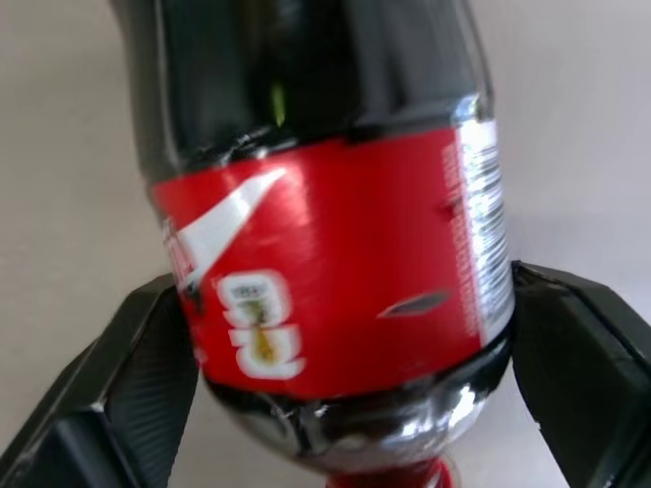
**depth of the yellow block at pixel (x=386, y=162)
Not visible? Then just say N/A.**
N/A

**is there a small dark bottle here
Return a boolean.**
true

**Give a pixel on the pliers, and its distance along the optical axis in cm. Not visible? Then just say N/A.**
N/A

